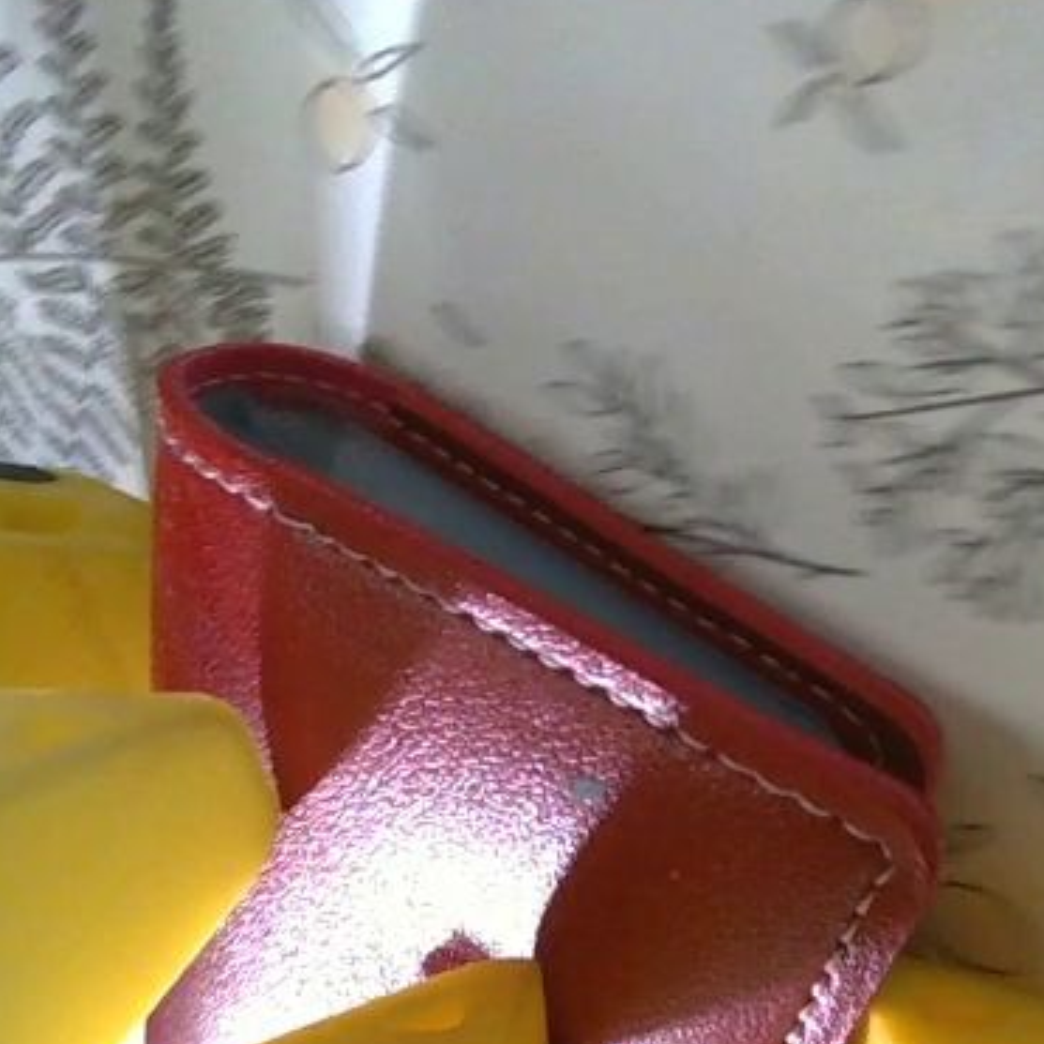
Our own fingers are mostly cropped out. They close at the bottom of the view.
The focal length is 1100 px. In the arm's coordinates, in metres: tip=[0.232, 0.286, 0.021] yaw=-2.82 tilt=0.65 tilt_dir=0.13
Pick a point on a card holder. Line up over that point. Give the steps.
Card holder: at (499, 761)
Where the gripper would land: (689, 1008)
Gap right in the image ≈ -0.011 m
Gap up in the image ≈ 0.025 m
Image right, in the arm's axes = (cos(yaw), sin(yaw)) = (cos(-2.82), sin(-2.82)) = (-0.949, -0.316)
Image up, in the arm's axes = (-sin(yaw), cos(yaw)) = (0.316, -0.949)
Move = gap right * image right + gap up * image up = -0.011 * (-0.949, -0.316) + 0.025 * (0.316, -0.949) = (0.018, -0.020) m
Goal = tip + move = (0.232, 0.286) + (0.018, -0.020) = (0.250, 0.266) m
Length of the move = sqrt(0.018^2 + (-0.020)^2) = 0.027 m
Lined up already (within 0.02 m)? 0.027 >= 0.02, so no
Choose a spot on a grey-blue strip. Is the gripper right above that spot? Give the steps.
Grey-blue strip: at (530, 550)
Where the gripper would land: (689, 1008)
Gap right in the image ≈ -0.017 m
Gap up in the image ≈ 0.037 m
Image right, in the arm's axes = (cos(yaw), sin(yaw)) = (cos(-2.82), sin(-2.82)) = (-0.949, -0.316)
Image up, in the arm's axes = (-sin(yaw), cos(yaw)) = (0.316, -0.949)
Move = gap right * image right + gap up * image up = -0.017 * (-0.949, -0.316) + 0.037 * (0.316, -0.949) = (0.028, -0.030) m
Goal = tip + move = (0.232, 0.286) + (0.028, -0.030) = (0.260, 0.256) m
Length of the move = sqrt(0.028^2 + (-0.030)^2) = 0.041 m
Lined up (within 0.02 m)? 0.041 >= 0.02, so no
